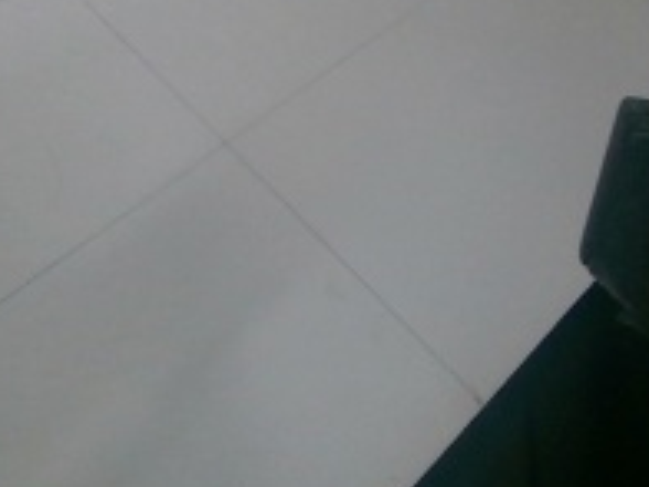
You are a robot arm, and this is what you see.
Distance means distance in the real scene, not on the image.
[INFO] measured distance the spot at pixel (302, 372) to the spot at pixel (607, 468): 88 millimeters.
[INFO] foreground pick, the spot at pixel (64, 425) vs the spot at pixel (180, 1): The spot at pixel (64, 425).
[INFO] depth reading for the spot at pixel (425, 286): 229 millimeters.
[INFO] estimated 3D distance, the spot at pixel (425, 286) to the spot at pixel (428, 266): 7 millimeters.
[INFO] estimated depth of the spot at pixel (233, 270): 213 millimeters.
